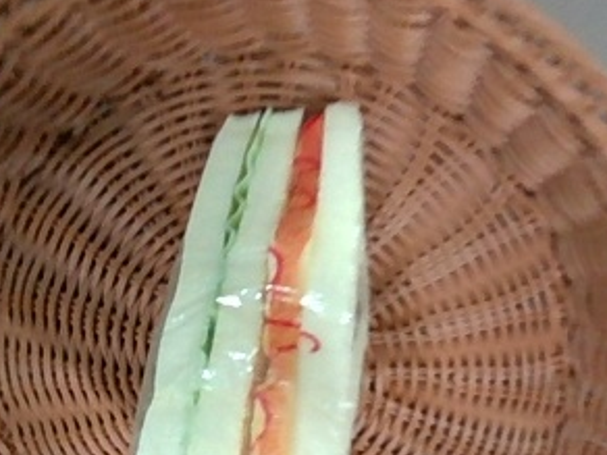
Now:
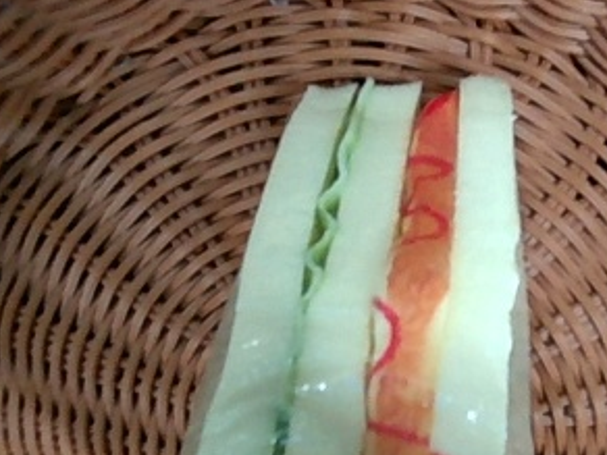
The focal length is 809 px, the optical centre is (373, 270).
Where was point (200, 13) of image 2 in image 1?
[154, 69]
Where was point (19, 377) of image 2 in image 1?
[38, 333]
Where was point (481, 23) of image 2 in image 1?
[345, 66]
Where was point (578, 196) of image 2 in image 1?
[420, 180]
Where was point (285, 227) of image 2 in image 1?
[213, 207]
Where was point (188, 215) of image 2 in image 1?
[152, 208]
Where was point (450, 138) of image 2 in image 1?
[318, 144]
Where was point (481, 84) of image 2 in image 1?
[339, 108]
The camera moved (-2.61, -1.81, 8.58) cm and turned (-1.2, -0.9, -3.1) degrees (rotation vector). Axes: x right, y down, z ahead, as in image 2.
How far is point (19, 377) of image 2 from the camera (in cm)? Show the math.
Match in image 1: (38, 333)
Lens distortion: small
Without the rotation = (38, 333) rotated by (1.2, 0.9, 3.1) degrees = (51, 298)
Shift in y = 298 - 377 = -79 px
Pixels from centre = 298 - 270 = 28 px
Depth = (focal length * move down - pixels from centre * move ahead) / shift = (809 * (-1.81) - 28 * 8.58) / (-79) = (-1464.29 - 240.24) / (-79) = -1704.53 / (-79) = 21.6 cm
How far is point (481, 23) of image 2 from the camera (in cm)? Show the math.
Match in image 1: (345, 66)
Lens distortion: small
Without the rotation = (345, 66) rotated by (1.2, 0.9, 3.1) degrees = (369, 47)
Shift in x = 369 - 481 = -112 px
Pixels from centre = 369 - 373 = -4 px
Depth = (focal length * move right - pixels from centre * move ahead) / shift = (809 * (-2.61) - (-4) * 8.58) / (-112) = (-2111.49 - (-34.32)) / (-112) = -2077.17 / (-112) = 18.5 cm
